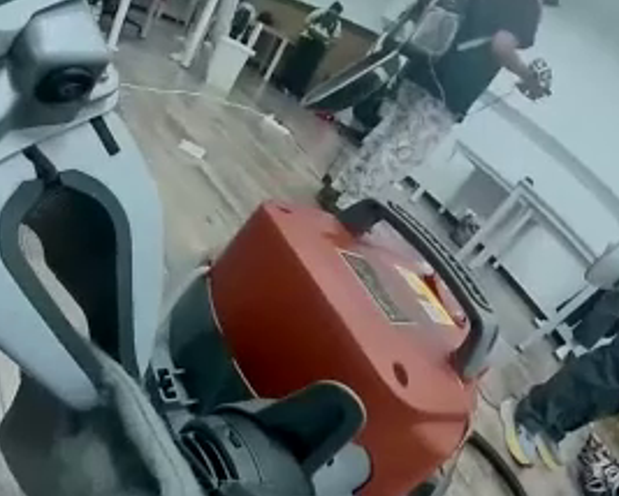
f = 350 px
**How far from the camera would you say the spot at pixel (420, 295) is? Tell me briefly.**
Somewhere near 0.291 metres.

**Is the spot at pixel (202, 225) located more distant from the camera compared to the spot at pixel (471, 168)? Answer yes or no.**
No.

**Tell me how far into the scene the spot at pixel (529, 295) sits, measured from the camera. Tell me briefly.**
It's about 4.039 metres away.

